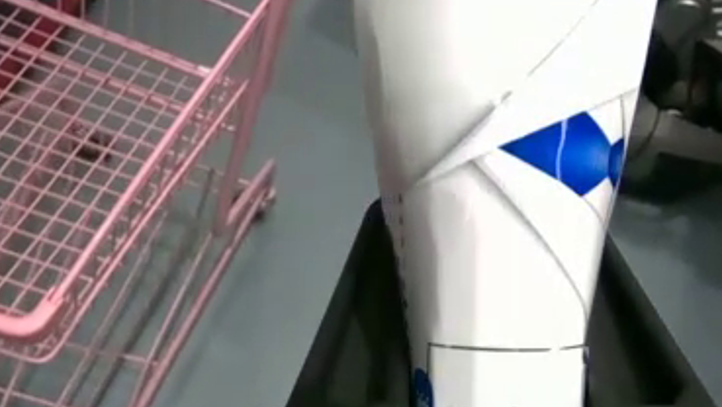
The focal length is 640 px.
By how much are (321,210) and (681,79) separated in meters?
0.92

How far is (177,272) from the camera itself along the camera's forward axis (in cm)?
128.7

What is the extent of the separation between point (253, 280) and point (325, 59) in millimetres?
614

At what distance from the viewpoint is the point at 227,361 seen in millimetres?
1237

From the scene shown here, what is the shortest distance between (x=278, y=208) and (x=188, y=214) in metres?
0.19

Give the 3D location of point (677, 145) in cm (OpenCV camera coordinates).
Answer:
(72.0, -13.0, 141.3)

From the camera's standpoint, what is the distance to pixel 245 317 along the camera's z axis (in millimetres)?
1284

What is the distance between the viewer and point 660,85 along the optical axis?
5.028 feet

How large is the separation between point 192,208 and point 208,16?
503mm

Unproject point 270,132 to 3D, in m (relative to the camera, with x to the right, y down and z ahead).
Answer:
(-0.207, -0.156, 1.487)

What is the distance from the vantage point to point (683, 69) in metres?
1.48

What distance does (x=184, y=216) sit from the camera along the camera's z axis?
1.34m

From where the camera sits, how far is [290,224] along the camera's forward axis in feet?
4.61

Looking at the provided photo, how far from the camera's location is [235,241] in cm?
129.0

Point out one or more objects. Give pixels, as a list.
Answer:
- cart (34, 135)
